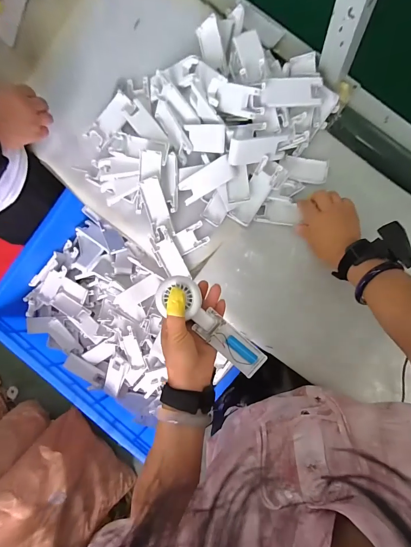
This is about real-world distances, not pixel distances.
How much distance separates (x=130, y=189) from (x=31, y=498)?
99.9 centimetres

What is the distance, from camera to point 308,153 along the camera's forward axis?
0.578m

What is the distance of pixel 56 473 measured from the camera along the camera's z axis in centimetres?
91.2

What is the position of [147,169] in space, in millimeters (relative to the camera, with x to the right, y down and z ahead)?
(-101, -172, 590)

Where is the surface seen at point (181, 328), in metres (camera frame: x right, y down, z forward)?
(-0.030, 0.071, 0.364)

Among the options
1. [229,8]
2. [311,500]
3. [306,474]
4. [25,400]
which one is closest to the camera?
[311,500]

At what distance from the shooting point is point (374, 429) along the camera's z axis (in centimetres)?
25.8

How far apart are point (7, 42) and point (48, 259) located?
16.01 inches

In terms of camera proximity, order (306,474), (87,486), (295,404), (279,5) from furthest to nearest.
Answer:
(87,486)
(279,5)
(295,404)
(306,474)

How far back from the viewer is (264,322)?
0.581m

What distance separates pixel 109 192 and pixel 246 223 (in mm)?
262

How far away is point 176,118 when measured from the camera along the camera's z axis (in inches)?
23.65

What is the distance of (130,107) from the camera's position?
2.036ft

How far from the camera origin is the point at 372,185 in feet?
1.805

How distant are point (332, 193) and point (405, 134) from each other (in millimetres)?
190

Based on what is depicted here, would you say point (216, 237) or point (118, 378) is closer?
point (216, 237)

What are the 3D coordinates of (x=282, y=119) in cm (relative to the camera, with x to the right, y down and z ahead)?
(12.4, -23.4, 54.3)

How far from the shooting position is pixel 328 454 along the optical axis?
0.821ft

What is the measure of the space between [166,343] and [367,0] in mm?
497

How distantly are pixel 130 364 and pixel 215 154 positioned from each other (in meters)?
0.453

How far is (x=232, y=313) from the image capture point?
0.582m

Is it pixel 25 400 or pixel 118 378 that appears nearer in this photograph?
pixel 118 378

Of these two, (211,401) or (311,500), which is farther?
(211,401)
